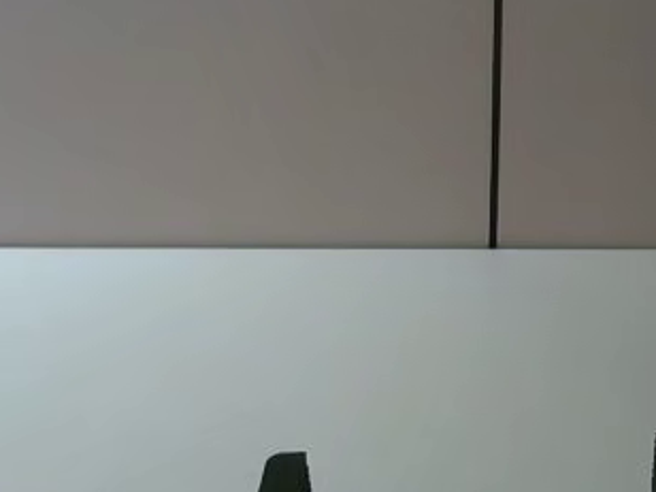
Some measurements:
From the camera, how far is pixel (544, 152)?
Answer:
about 43.1 centimeters
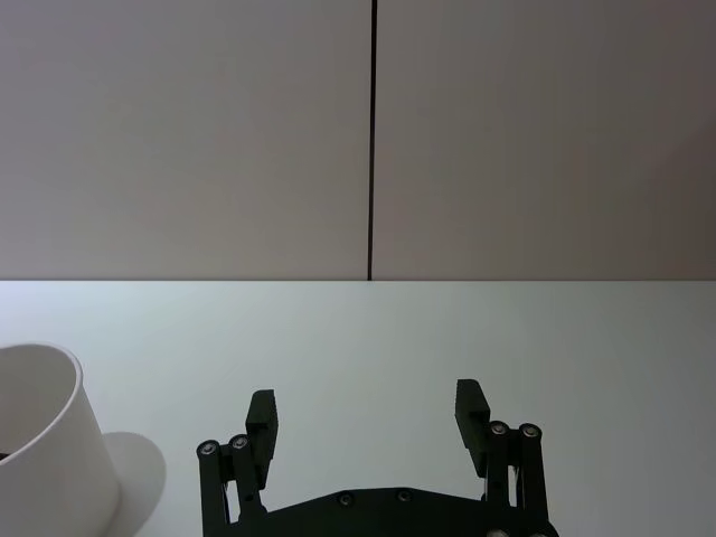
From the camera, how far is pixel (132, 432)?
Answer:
about 33.9 centimeters
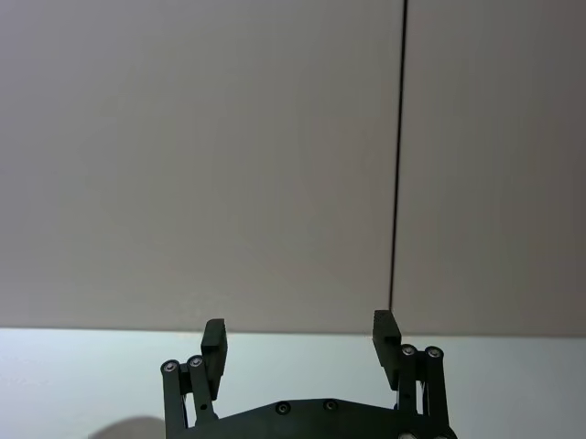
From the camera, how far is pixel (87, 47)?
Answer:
about 42.6 centimeters
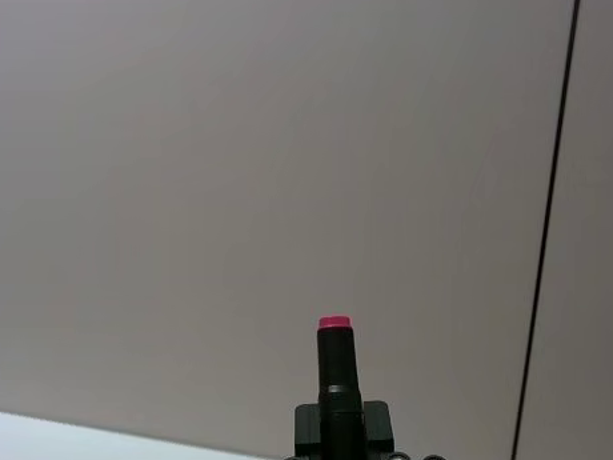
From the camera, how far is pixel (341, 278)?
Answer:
about 46.2 centimeters
